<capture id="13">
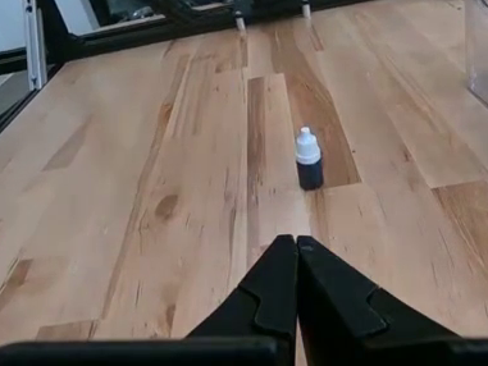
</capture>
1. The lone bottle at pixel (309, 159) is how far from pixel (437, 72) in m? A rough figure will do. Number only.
0.22
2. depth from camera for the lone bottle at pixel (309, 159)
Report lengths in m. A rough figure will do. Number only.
0.30
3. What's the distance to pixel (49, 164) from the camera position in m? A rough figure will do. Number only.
0.44
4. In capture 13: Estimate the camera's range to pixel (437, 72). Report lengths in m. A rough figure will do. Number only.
0.43
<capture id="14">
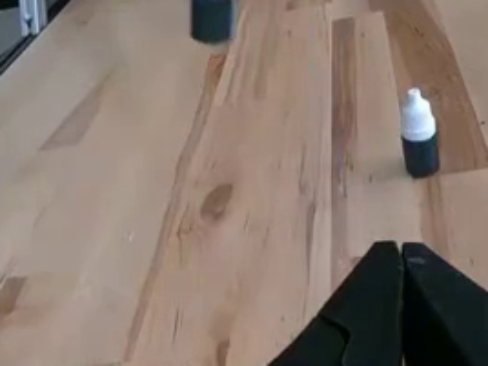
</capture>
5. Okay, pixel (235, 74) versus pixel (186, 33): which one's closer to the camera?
pixel (235, 74)
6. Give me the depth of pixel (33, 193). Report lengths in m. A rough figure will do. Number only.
0.41
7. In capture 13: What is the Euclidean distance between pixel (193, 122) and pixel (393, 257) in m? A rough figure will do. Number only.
0.27
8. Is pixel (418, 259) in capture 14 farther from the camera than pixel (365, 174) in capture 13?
No.
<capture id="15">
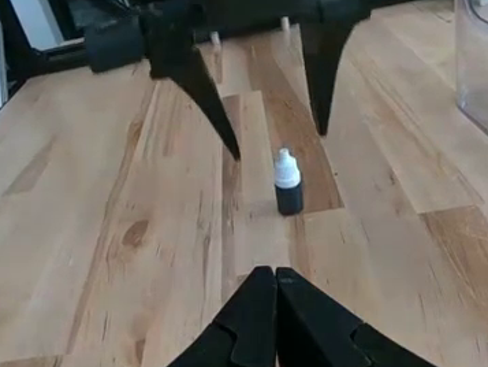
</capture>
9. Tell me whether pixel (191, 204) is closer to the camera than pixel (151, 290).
No.
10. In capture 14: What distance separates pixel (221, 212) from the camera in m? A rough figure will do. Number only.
0.34
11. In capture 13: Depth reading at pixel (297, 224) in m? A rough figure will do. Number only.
0.29
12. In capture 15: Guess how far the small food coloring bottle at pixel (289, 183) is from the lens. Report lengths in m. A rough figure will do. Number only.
0.31
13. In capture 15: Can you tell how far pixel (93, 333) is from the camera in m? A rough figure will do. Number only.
0.26
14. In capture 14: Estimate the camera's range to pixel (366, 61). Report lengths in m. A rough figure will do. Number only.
0.43
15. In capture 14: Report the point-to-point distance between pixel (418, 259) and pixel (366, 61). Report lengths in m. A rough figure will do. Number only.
0.35
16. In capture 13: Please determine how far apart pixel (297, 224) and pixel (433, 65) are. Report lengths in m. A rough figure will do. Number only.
0.27
